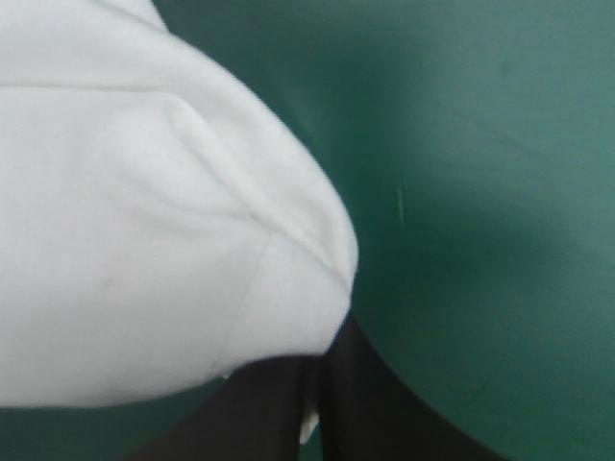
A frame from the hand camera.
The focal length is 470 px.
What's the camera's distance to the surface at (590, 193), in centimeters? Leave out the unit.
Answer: 10.1
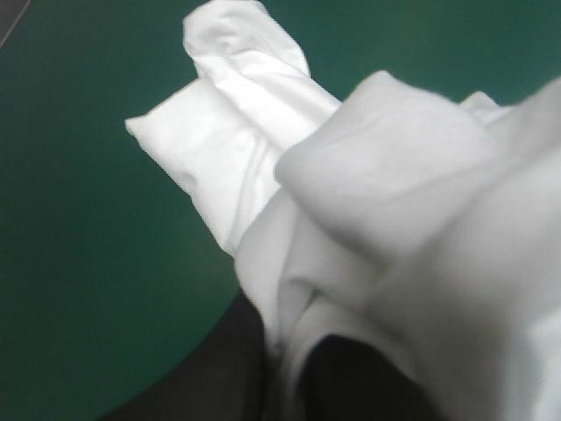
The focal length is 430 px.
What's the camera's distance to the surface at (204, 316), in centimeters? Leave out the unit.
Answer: 31.6
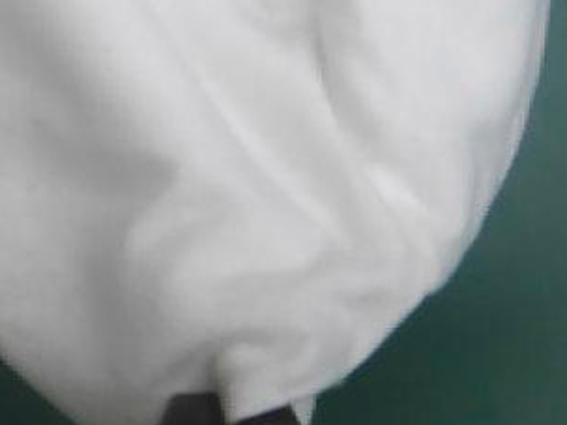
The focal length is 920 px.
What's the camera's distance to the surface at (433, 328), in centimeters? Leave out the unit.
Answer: 18.7
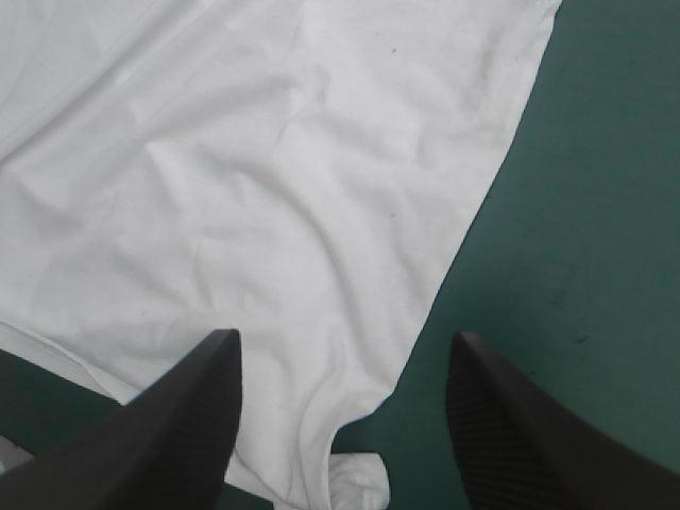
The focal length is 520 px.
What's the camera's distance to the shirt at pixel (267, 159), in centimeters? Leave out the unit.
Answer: 34.1
